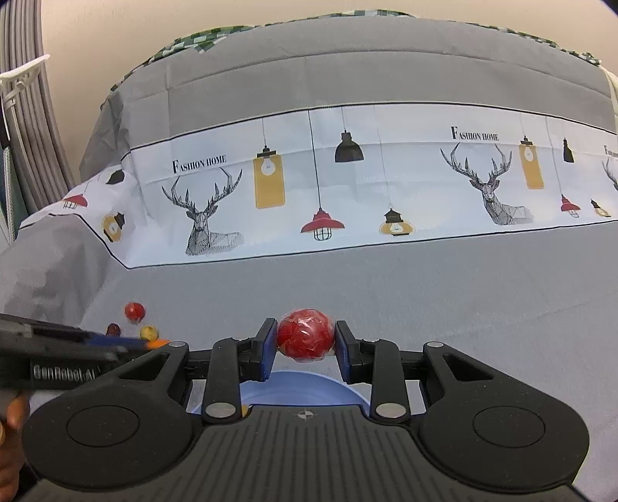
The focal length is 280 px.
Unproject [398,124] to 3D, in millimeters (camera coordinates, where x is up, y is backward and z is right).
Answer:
(273, -530, 191)

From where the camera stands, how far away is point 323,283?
0.426 metres

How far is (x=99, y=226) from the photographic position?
1.564 ft

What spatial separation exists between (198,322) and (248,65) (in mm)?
524

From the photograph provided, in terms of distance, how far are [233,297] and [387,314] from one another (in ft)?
0.734

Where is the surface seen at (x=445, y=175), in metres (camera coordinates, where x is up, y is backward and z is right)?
(0.171, -0.534, 0.291)

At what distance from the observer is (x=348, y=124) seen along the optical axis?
53.9 centimetres

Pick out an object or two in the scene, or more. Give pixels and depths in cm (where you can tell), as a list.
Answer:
- white printed band (348, 185)
- blue plate (301, 390): 27.0 cm

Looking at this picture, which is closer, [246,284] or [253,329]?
[253,329]

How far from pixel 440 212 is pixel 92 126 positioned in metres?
1.084

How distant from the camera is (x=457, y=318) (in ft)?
1.079

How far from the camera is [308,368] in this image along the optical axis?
309 mm

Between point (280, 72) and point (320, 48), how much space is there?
0.331 ft

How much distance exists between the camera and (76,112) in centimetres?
69.6

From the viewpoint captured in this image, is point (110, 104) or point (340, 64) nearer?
point (340, 64)

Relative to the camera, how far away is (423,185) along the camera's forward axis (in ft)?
1.769

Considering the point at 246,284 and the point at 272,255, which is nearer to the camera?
the point at 246,284

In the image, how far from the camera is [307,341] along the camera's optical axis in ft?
0.429
